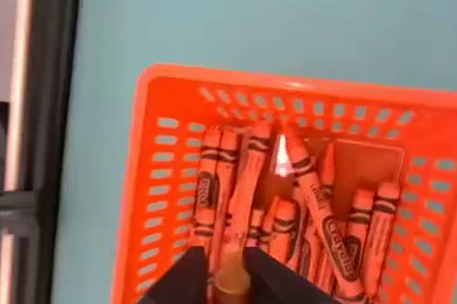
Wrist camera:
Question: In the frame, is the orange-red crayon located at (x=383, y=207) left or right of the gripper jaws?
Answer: Right.

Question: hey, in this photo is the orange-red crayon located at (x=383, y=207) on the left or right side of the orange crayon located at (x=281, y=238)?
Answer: Right.

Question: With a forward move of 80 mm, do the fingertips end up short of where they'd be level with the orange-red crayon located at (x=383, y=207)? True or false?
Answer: False.

